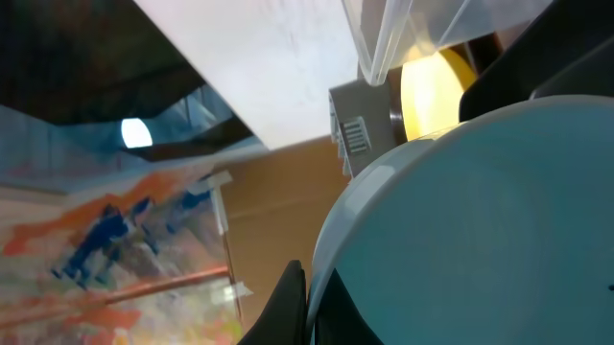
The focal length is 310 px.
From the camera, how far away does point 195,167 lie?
129.9 cm

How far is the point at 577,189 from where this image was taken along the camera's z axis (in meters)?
0.107

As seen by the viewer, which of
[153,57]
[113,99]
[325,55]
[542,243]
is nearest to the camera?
[542,243]

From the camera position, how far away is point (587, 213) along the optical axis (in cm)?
11.0

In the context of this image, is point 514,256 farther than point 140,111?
No

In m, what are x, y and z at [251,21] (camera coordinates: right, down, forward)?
(-0.095, -0.271, 0.561)

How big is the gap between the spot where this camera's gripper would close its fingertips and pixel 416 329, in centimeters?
6.9

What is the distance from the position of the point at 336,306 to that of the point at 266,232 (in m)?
1.176

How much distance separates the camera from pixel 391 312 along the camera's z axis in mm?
131

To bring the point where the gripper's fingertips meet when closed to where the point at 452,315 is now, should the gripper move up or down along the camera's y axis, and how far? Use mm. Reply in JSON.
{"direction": "down", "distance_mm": 27}

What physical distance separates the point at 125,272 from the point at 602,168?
1.478 meters

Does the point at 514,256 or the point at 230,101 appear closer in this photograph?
the point at 514,256

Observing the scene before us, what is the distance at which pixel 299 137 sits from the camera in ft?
3.966

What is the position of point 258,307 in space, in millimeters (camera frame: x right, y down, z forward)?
(-172, 514, 1170)

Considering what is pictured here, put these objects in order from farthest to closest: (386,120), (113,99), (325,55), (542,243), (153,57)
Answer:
(113,99) → (153,57) → (325,55) → (386,120) → (542,243)

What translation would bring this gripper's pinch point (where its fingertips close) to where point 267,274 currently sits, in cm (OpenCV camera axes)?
(-14.0, 36.0, 108.9)

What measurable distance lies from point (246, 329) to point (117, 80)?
103.7cm

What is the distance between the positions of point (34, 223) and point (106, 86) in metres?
0.744

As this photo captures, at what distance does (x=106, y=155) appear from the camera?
136.1 cm

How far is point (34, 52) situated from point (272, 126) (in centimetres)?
77.6

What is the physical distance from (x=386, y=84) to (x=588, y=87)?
1.311 feet

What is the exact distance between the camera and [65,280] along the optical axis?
1.288 meters

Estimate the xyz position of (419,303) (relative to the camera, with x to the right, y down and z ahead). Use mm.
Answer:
(49, 56, 132)

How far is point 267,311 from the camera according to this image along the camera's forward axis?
0.063m

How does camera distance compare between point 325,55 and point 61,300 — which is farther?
point 61,300

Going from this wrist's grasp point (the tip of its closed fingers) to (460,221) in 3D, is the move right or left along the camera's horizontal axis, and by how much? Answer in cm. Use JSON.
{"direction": "right", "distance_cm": 6.2}

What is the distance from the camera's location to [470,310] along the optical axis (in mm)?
131
